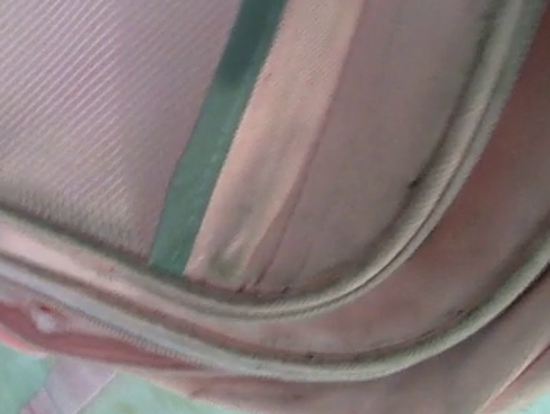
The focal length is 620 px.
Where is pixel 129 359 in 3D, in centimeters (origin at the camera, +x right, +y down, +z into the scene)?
(-4.4, 4.6, 18.3)

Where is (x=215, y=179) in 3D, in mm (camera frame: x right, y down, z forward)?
(-13, -6, 131)

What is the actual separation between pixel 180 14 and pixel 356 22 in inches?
1.54

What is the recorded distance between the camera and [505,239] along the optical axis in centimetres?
12.4

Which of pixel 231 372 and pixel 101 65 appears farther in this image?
pixel 231 372

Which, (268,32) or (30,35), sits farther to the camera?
(30,35)

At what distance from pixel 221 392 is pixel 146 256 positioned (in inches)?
2.10

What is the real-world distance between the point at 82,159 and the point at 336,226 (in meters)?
0.063

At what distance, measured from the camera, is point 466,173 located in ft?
0.391

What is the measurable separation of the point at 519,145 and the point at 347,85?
35mm

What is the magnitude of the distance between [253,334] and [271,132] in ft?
0.171

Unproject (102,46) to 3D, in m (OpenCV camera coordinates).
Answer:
(-0.040, -0.037, 0.141)

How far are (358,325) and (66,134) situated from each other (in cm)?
8.2

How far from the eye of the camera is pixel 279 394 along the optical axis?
0.164 m

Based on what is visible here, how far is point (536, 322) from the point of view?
124mm

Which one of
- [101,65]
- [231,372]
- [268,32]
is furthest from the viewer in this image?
[231,372]

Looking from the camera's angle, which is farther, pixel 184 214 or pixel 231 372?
pixel 231 372

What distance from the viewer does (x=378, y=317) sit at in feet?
0.450

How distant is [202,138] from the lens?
0.130m

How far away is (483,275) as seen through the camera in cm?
12.7

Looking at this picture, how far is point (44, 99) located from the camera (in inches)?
5.77

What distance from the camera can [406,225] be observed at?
123 mm

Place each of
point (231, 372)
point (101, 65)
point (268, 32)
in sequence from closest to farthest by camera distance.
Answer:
point (268, 32)
point (101, 65)
point (231, 372)
